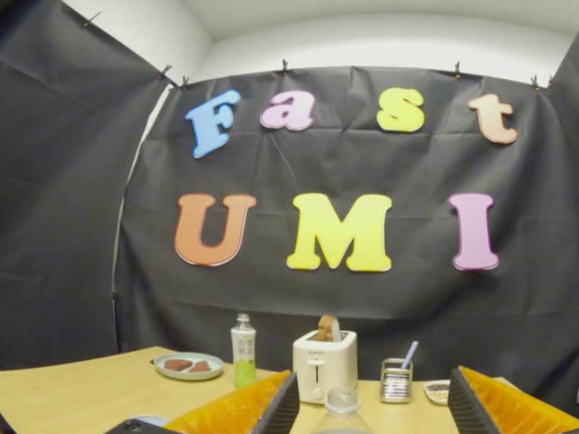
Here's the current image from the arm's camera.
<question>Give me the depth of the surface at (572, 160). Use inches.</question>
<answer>28.5</answer>
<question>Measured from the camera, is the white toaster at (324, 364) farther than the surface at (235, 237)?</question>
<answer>No.</answer>
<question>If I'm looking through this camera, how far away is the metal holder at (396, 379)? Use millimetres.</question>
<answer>555</answer>
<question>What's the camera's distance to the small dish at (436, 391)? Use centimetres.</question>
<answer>51.6</answer>
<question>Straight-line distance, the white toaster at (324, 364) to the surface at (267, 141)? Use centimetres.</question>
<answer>93.9</answer>
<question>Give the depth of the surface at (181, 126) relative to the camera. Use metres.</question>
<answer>1.376</answer>
